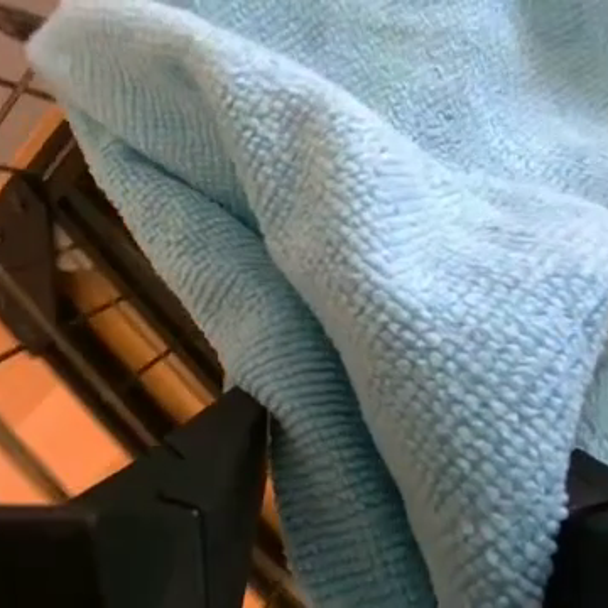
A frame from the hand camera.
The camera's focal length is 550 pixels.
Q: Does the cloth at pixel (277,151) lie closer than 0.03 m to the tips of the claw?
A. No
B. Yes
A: A.
